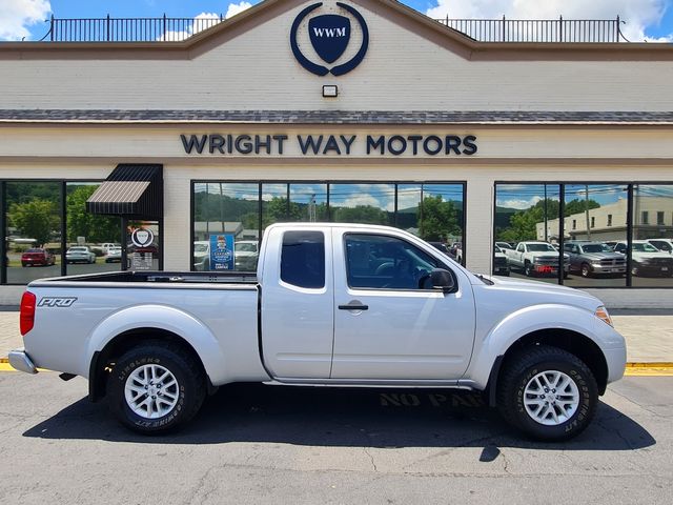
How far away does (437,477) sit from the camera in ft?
12.0

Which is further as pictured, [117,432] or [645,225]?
[645,225]

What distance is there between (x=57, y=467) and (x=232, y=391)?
2.09 m

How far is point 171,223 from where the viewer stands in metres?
11.5

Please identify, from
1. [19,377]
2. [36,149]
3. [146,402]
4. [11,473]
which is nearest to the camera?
[11,473]

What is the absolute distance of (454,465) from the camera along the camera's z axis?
3.86m

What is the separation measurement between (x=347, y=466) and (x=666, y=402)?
390 centimetres

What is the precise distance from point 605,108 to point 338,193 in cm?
677

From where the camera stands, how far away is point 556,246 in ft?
38.1

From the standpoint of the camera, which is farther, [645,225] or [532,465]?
[645,225]

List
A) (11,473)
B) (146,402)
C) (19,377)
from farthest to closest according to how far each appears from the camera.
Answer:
(19,377) > (146,402) > (11,473)

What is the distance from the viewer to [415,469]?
149 inches

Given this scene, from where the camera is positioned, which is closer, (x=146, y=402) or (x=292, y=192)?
(x=146, y=402)

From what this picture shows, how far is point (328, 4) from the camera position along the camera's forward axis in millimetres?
11891

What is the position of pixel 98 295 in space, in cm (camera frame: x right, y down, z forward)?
(-213, 38, 439)

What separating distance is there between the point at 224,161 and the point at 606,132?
8.74 meters

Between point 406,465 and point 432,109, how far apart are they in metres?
9.66

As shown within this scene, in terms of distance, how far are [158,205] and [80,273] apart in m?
2.66

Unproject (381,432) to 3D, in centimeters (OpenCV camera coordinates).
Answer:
(41, 165, 449)

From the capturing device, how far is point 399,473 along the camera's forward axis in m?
3.71

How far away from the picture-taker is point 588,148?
11.2 metres

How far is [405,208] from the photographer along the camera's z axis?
37.7 feet

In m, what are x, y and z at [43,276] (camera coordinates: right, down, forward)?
(-7.05, 0.57, 11.81)
